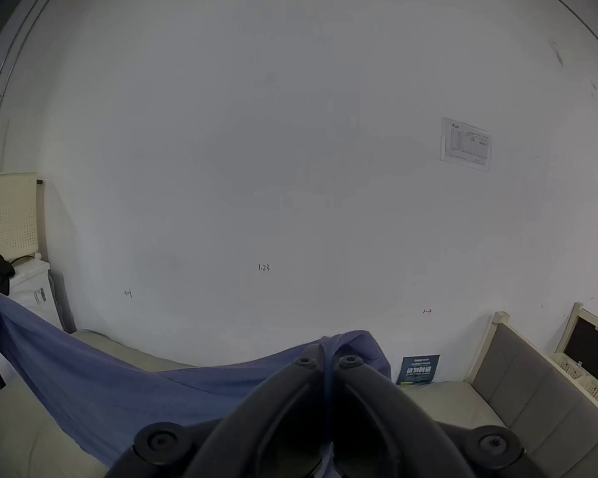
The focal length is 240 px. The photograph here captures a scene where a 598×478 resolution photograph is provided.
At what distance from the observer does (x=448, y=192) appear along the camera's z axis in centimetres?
68.9

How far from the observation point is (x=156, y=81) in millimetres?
709

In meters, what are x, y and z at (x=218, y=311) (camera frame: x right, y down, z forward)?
(-0.305, 0.264, 0.829)

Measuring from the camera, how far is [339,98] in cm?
67.5

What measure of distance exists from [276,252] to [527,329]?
1273 millimetres

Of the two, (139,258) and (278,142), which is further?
(139,258)

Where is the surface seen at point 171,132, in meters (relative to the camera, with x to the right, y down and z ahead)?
(-0.475, -0.386, 0.740)

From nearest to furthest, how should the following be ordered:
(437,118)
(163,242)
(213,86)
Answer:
(437,118) < (213,86) < (163,242)

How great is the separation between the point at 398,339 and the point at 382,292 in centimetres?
21.7

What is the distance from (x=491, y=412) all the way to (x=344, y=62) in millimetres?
1371

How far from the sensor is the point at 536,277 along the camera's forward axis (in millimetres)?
693

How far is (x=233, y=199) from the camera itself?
2.493ft

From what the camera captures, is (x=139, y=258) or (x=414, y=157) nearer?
(x=414, y=157)

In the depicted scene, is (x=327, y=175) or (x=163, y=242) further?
(x=163, y=242)

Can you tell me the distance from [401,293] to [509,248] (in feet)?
1.696

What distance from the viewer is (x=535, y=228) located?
26.00 inches

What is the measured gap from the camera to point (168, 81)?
0.707 metres

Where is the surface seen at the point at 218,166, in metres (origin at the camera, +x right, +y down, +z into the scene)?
(-0.274, -0.240, 0.747)

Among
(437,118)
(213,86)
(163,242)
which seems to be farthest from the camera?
(163,242)

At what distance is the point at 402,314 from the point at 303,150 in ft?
2.191

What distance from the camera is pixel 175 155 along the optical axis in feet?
2.469

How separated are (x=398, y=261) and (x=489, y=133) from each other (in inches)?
24.26

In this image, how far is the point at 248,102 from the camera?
2.305ft
